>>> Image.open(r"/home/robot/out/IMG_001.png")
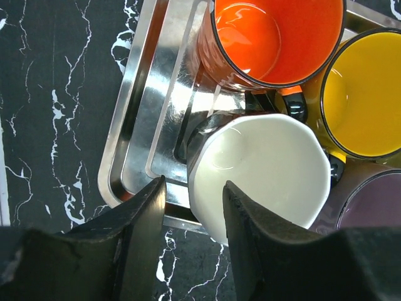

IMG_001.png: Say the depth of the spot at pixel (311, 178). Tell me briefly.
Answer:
5.8 inches.
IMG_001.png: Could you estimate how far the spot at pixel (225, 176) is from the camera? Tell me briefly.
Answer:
About 9.3 inches.
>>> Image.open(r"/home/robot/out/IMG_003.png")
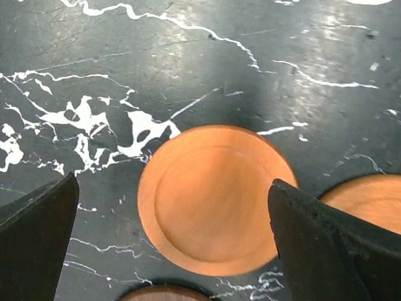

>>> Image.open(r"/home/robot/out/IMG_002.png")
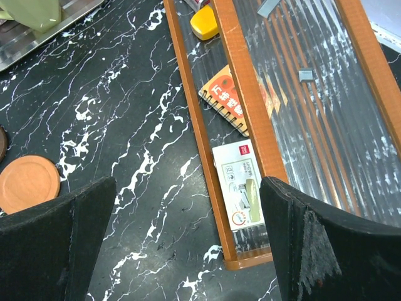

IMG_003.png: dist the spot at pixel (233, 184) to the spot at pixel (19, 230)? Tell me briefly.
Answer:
Straight line: 4.7 inches.
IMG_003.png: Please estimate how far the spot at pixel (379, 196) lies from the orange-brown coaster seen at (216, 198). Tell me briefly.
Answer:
About 3.4 inches.
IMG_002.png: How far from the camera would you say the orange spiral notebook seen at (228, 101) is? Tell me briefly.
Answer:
Roughly 14.5 inches from the viewpoint.
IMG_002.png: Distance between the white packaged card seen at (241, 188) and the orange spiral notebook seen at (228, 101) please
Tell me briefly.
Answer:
Best guess: 5.2 inches.
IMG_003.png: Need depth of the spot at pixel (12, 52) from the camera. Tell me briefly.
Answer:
7.2 inches or so.
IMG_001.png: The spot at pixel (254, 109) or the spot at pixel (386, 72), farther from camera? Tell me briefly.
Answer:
That would be the spot at pixel (254, 109).
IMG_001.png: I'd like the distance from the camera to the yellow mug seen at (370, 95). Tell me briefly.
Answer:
About 8.3 inches from the camera.
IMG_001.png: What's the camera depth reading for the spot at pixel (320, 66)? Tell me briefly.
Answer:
It's roughly 6.2 inches from the lens.
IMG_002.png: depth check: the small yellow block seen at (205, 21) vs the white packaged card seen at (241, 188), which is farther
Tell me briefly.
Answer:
The small yellow block, it's more distant.
